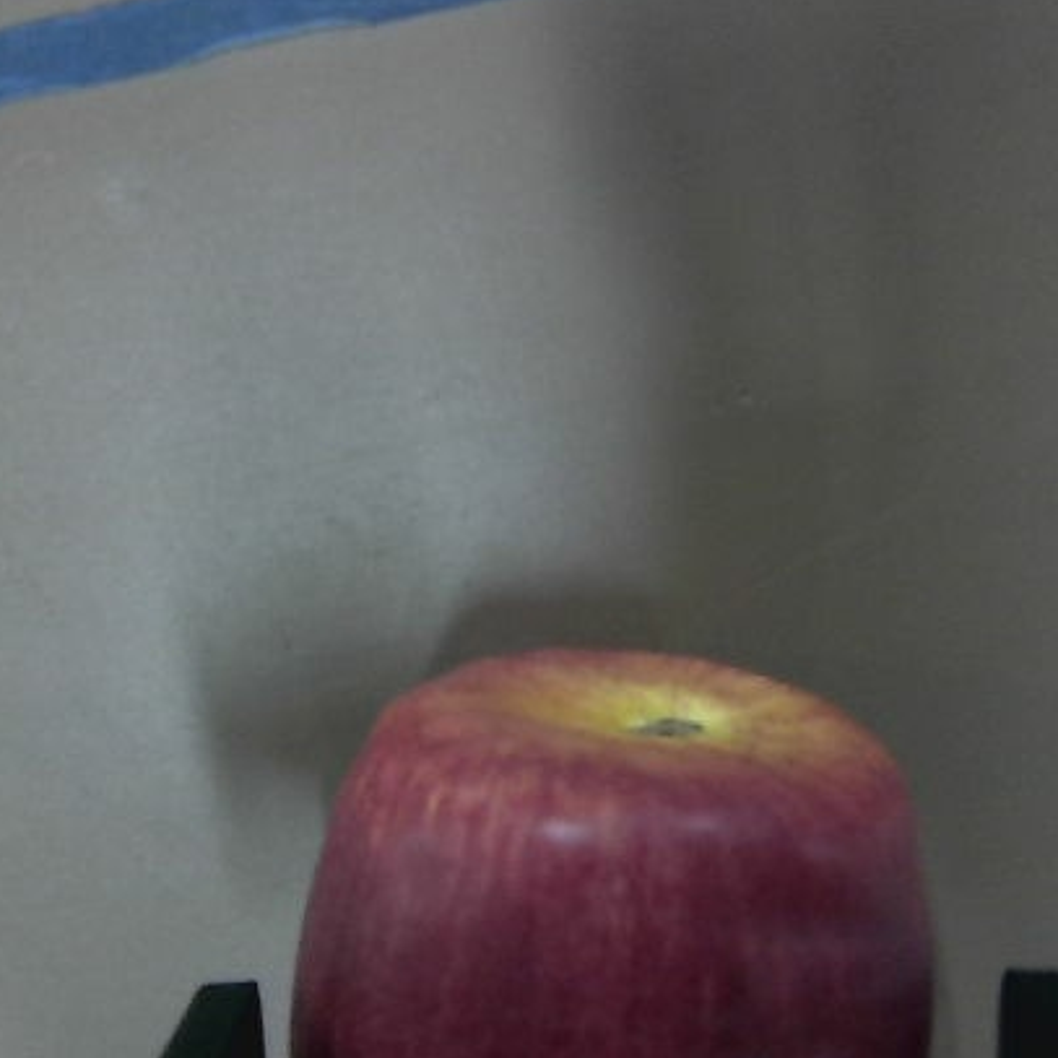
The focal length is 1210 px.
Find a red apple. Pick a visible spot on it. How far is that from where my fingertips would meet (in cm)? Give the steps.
Where the fingertips would meet: pixel (623, 1004), depth ≈ 16.0 cm
Red apple: pixel (617, 950), depth ≈ 12.1 cm
Forward = object depth − fingertip depth = 12.1 − 16.0 = -3.9 cm
Right of the fingertips ≈ -0.4 cm
Down from the fingertips ≈ -1.9 cm
Distance = √(forward² + right² + down²) = √((-3.9)² + (-0.4)² + (-1.9)²) = 4.4 cm
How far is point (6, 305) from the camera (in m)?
0.169
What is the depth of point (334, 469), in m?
0.173
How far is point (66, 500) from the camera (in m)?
0.174
